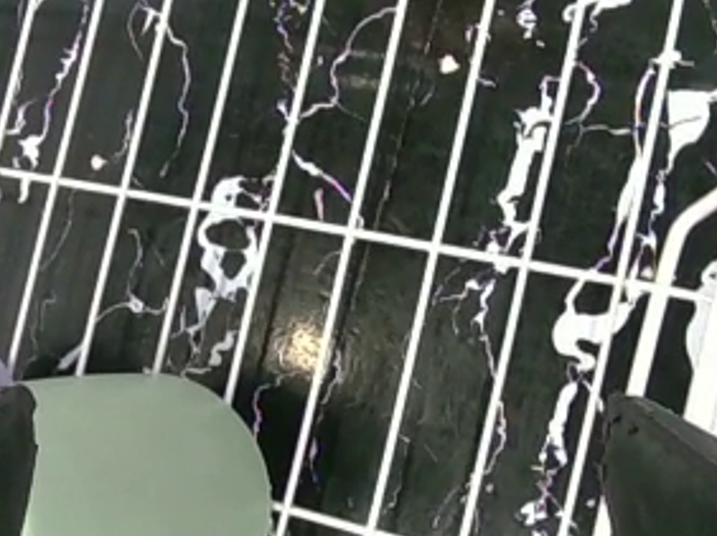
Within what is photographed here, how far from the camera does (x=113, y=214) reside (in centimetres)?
36.9

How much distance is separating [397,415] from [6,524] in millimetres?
199

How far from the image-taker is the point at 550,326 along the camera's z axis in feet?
1.05

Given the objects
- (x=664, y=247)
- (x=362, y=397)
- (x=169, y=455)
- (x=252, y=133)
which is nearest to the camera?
(x=169, y=455)

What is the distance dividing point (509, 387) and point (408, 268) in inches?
2.05

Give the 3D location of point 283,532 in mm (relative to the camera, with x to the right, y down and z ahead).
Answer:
(-25, 88, 327)

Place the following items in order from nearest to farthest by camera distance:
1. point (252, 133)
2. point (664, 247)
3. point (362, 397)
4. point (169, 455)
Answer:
point (169, 455), point (664, 247), point (362, 397), point (252, 133)

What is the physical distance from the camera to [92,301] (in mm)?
367

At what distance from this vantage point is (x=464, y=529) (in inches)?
12.34

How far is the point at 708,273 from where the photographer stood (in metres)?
0.31

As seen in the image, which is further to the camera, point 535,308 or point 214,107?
point 214,107

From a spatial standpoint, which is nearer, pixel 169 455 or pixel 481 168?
pixel 169 455

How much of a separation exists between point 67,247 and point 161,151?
0.169 ft

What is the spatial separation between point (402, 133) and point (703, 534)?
24.6 cm

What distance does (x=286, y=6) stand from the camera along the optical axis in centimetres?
36.2

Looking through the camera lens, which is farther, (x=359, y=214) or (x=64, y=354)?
(x=64, y=354)

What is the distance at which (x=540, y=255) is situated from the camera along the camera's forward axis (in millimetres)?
326

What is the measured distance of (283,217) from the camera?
13.42 inches

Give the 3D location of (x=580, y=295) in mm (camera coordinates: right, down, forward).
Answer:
(70, 9, 319)

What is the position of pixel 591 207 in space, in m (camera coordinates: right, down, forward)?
(0.074, -0.019, 0.323)

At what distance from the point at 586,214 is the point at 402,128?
2.70 inches

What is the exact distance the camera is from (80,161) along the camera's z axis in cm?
37.6

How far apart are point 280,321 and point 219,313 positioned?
23 mm
